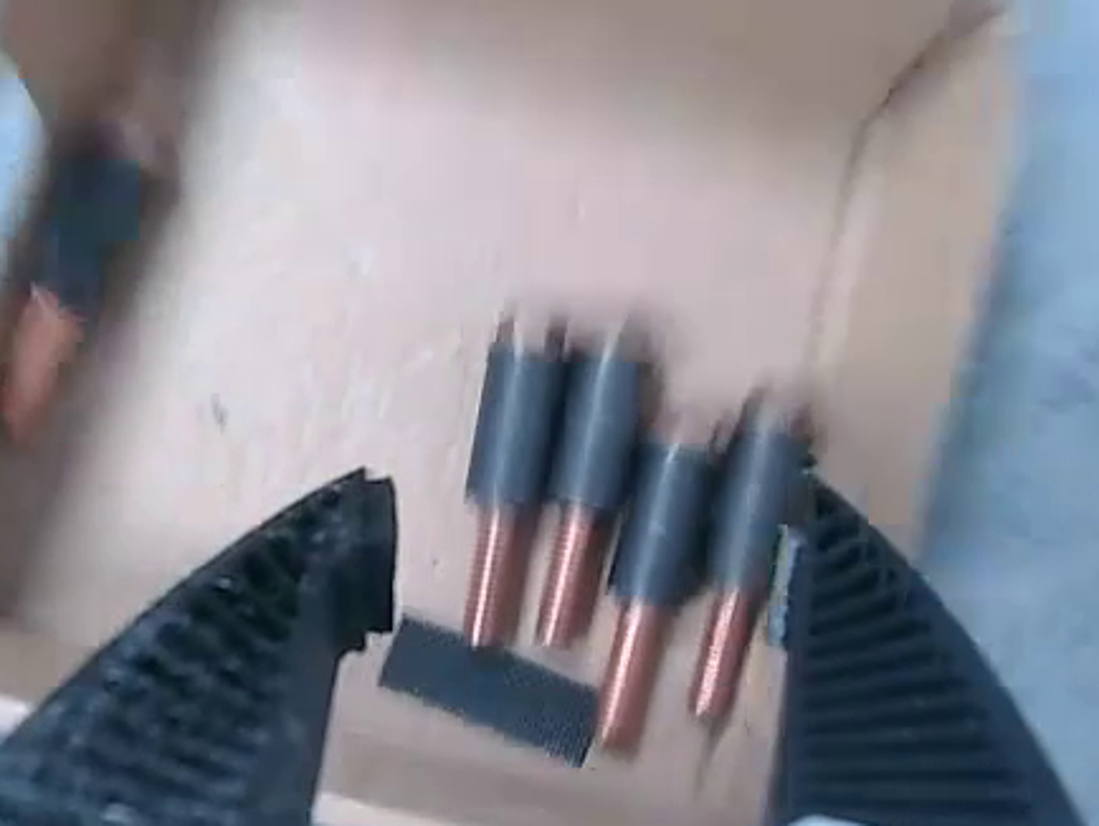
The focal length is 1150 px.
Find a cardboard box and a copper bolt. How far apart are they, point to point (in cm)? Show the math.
Cardboard box: pixel (522, 59), depth ≈ 27.0 cm
Copper bolt: pixel (641, 627), depth ≈ 24.7 cm
Offset across the image ≈ 13.0 cm
Depth offset = 27.0 − 24.7 = 2.3 cm
Straight-line distance = √(offset across the image² + depth offset²) = √(13.0² + 2.3²) = 13.2 cm
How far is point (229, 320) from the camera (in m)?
0.262
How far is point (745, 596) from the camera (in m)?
0.243
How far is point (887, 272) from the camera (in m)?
0.252
